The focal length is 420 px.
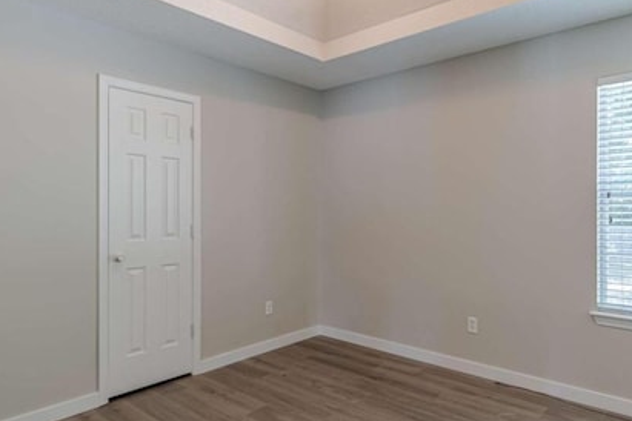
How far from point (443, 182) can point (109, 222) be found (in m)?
2.61

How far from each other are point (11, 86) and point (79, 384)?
1.94 metres

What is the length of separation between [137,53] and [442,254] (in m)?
2.87

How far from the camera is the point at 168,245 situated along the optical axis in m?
3.30

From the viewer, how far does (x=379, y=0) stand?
305cm

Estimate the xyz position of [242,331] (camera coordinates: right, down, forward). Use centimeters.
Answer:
(-66, 109, 379)

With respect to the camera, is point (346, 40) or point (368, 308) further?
point (368, 308)

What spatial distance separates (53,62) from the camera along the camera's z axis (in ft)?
8.95

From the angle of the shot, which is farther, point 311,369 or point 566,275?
point 311,369

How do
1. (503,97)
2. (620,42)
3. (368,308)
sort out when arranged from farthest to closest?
(368,308) > (503,97) > (620,42)

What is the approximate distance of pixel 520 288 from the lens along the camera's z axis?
10.2 feet

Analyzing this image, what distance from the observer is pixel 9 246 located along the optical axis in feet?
8.42

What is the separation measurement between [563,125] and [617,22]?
0.71 metres

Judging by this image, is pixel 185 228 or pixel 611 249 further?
pixel 185 228

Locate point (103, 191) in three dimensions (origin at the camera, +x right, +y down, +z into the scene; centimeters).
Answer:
(-146, -13, 295)

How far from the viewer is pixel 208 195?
3.55m

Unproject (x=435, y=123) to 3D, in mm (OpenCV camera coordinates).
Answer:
(1043, -748, 3596)

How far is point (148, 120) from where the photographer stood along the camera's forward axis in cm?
317

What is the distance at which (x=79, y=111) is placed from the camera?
2.83 m

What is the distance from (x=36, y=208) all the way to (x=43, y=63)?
2.98 ft

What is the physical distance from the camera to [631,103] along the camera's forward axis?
8.70 ft

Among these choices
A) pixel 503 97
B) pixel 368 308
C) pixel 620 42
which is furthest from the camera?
pixel 368 308

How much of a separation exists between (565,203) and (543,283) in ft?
1.96
